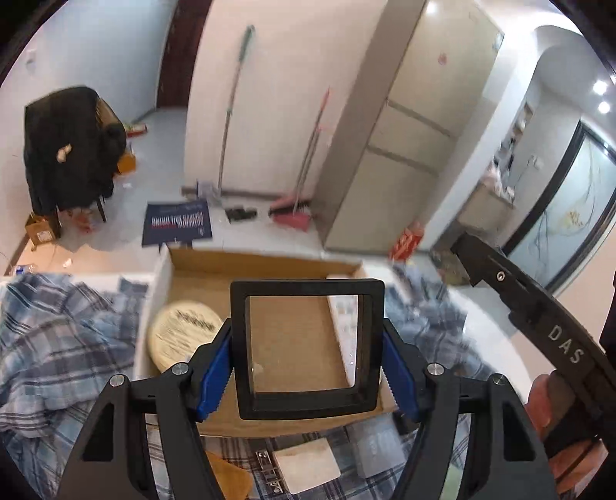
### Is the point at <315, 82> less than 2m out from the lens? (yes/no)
Yes.

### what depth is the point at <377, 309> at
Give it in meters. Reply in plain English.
In camera coordinates, the point at <377, 309> has a depth of 0.106m.

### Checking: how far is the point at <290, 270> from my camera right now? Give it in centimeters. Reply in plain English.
The z-distance from the camera to the point at <290, 270> is 27.7cm.

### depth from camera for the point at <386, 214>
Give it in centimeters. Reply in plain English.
The estimated depth of the point at <386, 214> from the camera is 134.6cm.

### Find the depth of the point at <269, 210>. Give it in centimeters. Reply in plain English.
The point at <269, 210> lies at roughly 145.6cm from the camera.

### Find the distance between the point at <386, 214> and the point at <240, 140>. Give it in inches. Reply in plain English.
The segment joining the point at <386, 214> and the point at <240, 140> has a length of 39.2in.

